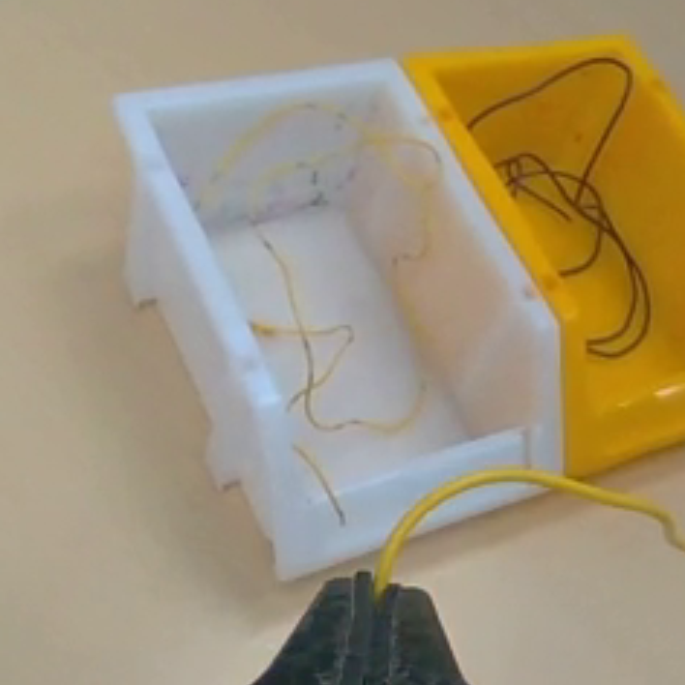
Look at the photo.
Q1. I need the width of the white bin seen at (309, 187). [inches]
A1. 5.1 in

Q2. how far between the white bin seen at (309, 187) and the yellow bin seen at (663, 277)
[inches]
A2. 6.5 in

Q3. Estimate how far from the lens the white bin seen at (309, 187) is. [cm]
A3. 49.4 cm

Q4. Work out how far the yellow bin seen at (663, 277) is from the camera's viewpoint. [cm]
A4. 52.2 cm

